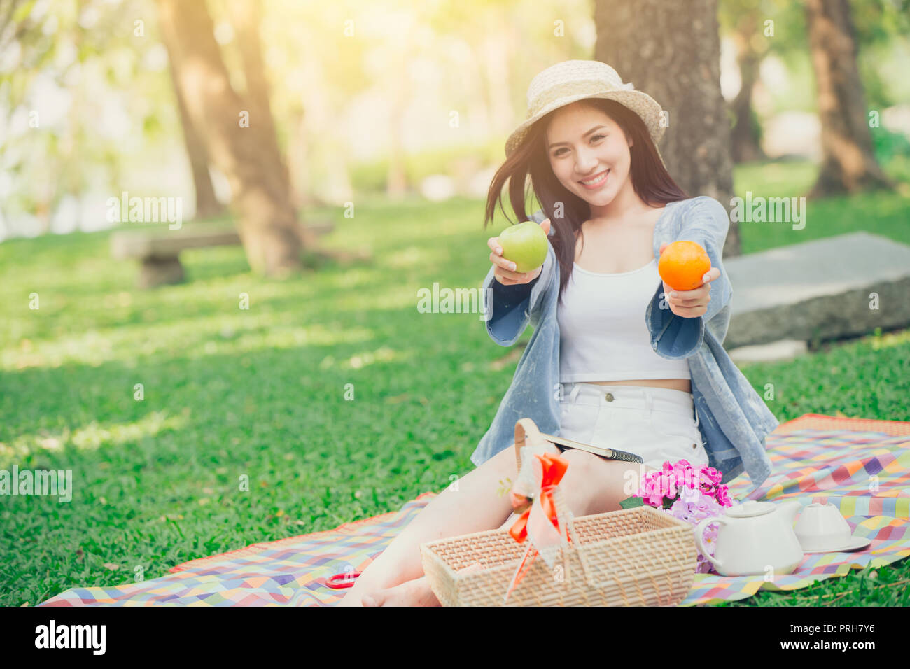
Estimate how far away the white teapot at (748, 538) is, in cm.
286.3
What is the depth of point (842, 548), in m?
3.014
